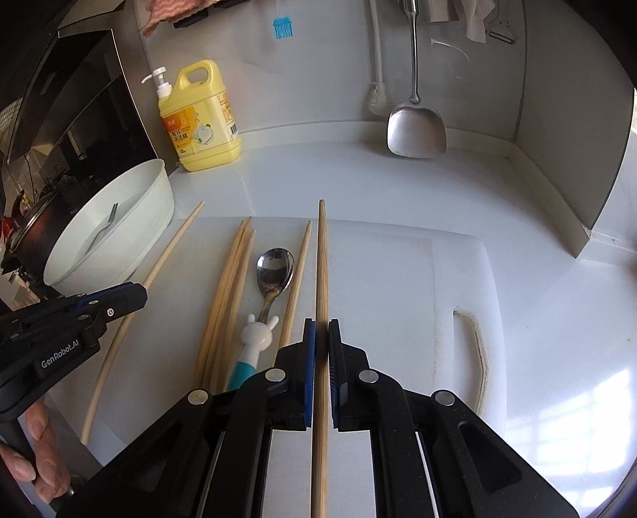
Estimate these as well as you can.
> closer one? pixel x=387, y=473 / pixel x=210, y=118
Pixel x=387, y=473.
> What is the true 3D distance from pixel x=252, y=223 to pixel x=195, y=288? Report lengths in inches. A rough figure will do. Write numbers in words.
Four inches.
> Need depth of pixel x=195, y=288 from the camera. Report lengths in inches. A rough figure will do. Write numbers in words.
Eight inches.
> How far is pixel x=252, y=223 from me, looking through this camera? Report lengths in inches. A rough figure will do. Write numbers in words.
Ten inches.
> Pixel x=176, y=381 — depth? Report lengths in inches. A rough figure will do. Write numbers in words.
Six inches.
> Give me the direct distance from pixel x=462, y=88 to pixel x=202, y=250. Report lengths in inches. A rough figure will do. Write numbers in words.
Nineteen inches.
